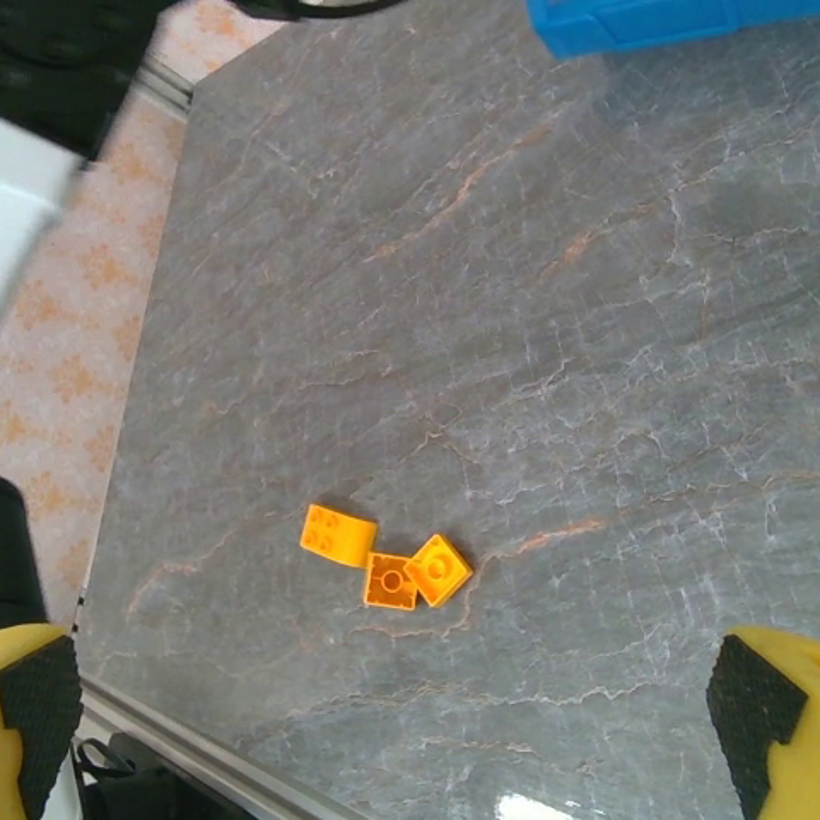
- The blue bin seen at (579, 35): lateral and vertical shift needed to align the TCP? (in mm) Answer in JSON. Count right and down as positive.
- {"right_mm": 112, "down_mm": -98}
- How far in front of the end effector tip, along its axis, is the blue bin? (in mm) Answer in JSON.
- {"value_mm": 383}
